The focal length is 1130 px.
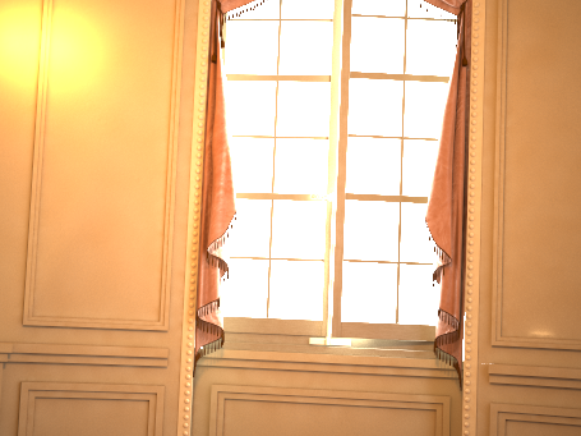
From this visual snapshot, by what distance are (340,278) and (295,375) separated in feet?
1.82

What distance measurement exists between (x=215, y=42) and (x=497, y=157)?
4.95 feet

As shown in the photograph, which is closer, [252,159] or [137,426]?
[137,426]

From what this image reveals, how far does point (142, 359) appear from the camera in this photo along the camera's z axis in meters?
5.50

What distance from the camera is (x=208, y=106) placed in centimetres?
562

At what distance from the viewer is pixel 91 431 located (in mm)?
5451

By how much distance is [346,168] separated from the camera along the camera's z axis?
5691 mm

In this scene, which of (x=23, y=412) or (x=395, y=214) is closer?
(x=23, y=412)

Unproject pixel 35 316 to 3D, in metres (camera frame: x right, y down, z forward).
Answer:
(-1.23, 0.47, 5.42)

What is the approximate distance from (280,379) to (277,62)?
1.64 metres

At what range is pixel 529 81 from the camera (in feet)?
17.8

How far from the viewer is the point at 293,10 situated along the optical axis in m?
5.92

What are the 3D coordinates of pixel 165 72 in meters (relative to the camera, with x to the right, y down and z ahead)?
(-0.63, -0.73, 5.65)

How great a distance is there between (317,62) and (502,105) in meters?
1.02

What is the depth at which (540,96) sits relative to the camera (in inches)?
212

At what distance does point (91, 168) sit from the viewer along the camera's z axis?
5538 millimetres

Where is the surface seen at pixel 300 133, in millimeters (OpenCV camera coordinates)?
(52, -437, 5858)

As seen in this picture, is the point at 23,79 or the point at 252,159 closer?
the point at 23,79

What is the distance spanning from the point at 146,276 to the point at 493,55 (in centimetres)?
200

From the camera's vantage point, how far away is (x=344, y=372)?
5.73 meters

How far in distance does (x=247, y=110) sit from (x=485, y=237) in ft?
4.64
